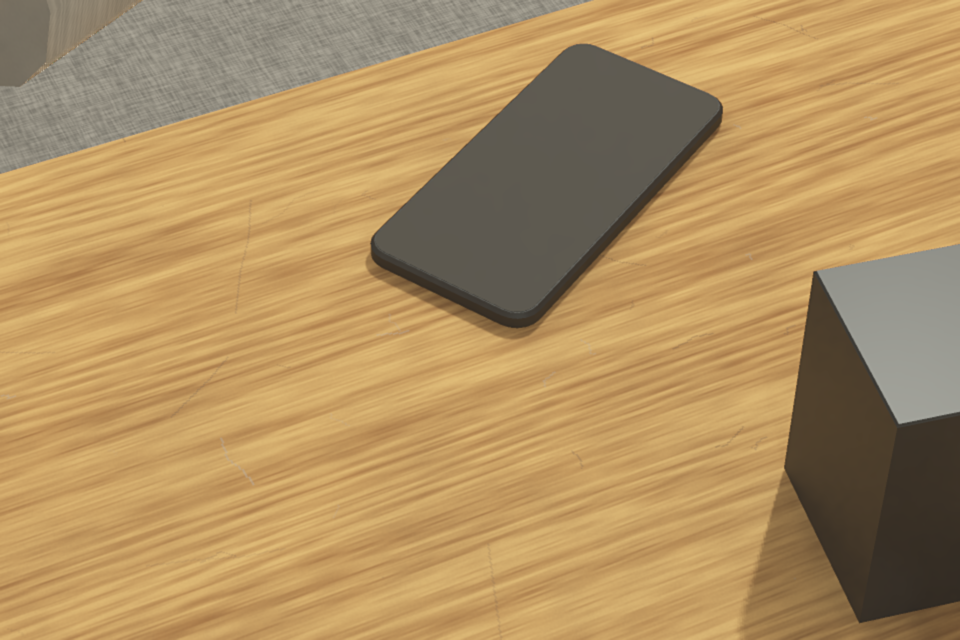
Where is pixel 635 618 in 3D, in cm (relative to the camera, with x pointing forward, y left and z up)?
(83.1, -5.2, -9.9)

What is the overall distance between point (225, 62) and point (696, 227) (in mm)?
1067

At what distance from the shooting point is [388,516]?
862 mm

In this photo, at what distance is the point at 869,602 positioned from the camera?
32.41 inches

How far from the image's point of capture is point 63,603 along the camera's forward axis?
83.3 cm

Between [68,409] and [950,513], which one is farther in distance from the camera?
[68,409]

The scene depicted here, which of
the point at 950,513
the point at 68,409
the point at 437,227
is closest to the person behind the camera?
the point at 950,513

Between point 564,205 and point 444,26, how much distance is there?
1075mm

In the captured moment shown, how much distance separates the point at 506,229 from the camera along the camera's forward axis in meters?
0.953

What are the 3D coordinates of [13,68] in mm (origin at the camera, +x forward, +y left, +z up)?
(513, 96, 52)

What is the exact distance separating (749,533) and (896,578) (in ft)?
0.199

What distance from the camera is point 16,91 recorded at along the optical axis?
1.953 m

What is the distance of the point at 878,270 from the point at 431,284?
19.3cm

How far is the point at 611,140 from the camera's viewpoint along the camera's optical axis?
39.02 inches

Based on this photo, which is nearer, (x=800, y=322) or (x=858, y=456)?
(x=858, y=456)

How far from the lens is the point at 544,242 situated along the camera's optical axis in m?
0.949

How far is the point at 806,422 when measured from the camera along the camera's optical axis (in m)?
0.846
